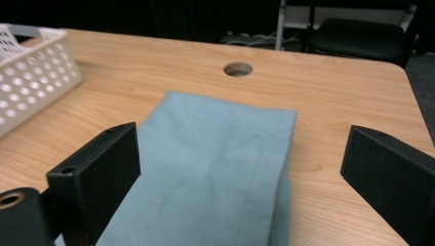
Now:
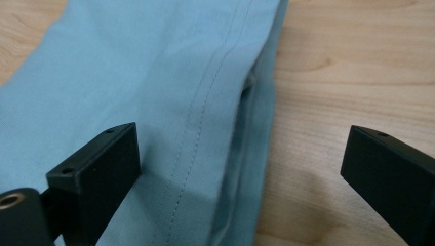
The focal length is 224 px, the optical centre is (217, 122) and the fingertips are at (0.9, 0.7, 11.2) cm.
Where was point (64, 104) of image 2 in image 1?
[154, 180]
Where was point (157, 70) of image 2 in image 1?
[220, 165]
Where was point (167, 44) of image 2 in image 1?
[226, 150]
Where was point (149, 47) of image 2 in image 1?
[212, 149]
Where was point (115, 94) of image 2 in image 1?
[189, 177]
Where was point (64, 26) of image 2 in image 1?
[150, 127]
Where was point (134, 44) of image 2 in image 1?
[202, 146]
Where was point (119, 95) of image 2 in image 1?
[192, 178]
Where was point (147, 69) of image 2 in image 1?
[211, 163]
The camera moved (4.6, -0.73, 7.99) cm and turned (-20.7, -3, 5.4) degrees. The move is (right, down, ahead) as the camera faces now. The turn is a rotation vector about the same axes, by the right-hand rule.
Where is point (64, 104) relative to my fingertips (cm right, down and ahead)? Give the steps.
Same point in image 1: (154, 180)
Lens distortion: small
Corrected for the turn = (154, 180) rotated by (20.7, 3, -5.4) degrees = (170, 103)
Shift in x = 170 - 64 = 106 px
Pixels from centre = 170 - 217 = -47 px
Depth = (focal length * move right - pixels from centre * move ahead) / shift = (224 * 4.6 - (-47) * 7.99) / 106 = (1030.4 - (-375.53)) / 106 = 1405.93 / 106 = 13.3 cm
Right of the camera = (x - centre x) * depth / focal length = (64 - 217) * 13.3 / 224 = -9.1 cm
Down from the camera = (y - centre y) * depth / focal length = (104 - 122) * 13.3 / 224 = -1.1 cm
From the fingertips = (right, down, depth) - fingertips = (-9.1, -1.1, 13.3) - (0.9, 0.7, 11.2) = (-10.0, -1.8, 2.1) cm
Between the fingers? no
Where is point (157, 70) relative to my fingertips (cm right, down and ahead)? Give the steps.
Same point in image 1: (220, 165)
Lens distortion: small
Corrected for the turn = (220, 165) rotated by (20.7, 3, -5.4) degrees = (232, 82)
Shift in x = 232 - 157 = 75 px
Pixels from centre = 232 - 217 = 15 px
Depth = (focal length * move right - pixels from centre * move ahead) / shift = (224 * 4.6 - 15 * 7.99) / 75 = (1030.4 - 119.85) / 75 = 910.55 / 75 = 12.1 cm
Right of the camera = (x - centre x) * depth / focal length = (157 - 217) * 12.1 / 224 = -3.2 cm
Down from the camera = (y - centre y) * depth / focal length = (70 - 122) * 12.1 / 224 = -2.8 cm
From the fingertips = (right, down, depth) - fingertips = (-3.2, -2.8, 12.1) - (0.9, 0.7, 11.2) = (-4.1, -3.5, 0.9) cm
Between the fingers? no
